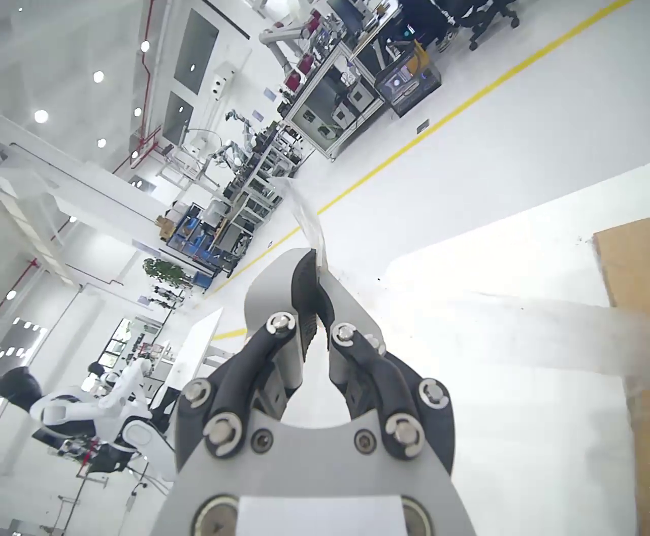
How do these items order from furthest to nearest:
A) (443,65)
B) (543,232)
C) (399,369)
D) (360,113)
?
(360,113)
(443,65)
(543,232)
(399,369)

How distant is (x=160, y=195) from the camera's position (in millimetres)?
6840

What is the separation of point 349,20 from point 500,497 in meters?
3.33

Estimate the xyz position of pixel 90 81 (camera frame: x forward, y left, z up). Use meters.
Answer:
(4.839, 5.058, 4.208)

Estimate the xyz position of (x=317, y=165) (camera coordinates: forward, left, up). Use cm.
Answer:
(410.1, 0.6, 178.3)

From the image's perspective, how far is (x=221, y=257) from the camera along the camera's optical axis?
5.73m

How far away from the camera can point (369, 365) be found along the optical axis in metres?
0.08

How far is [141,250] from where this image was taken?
6.27 metres

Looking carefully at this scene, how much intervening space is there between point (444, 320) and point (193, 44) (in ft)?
28.34

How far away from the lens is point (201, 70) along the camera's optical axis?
614.0 centimetres

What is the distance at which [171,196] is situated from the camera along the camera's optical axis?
267.37 inches

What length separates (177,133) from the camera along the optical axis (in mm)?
7147

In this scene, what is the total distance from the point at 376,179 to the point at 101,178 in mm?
6699

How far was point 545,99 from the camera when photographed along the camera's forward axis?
116.7 cm

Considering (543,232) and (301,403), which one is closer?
(543,232)

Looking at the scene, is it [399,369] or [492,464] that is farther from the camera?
[492,464]

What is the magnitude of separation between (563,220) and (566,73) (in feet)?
5.08
